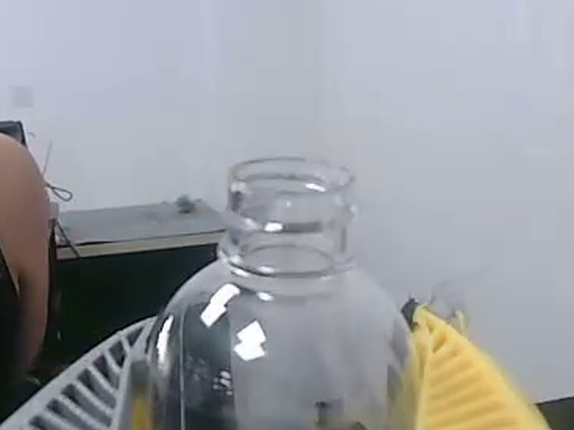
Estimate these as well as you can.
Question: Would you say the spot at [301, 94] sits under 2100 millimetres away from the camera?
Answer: Yes

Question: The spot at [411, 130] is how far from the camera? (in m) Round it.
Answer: 1.18 metres

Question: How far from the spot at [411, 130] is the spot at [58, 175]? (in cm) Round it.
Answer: 97 centimetres

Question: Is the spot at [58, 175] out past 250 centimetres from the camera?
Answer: No

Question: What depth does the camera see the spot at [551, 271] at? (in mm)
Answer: 951 millimetres

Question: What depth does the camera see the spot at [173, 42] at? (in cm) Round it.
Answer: 177 centimetres

